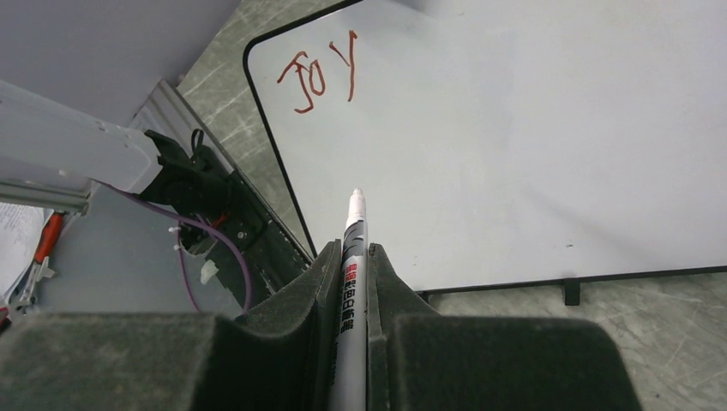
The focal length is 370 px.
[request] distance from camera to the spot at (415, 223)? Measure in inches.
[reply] approx. 14.9 in
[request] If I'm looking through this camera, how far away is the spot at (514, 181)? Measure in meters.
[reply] approx. 0.332 m
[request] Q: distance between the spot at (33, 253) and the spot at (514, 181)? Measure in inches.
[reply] approx. 36.4 in
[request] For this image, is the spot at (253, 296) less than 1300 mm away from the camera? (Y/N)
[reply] Y
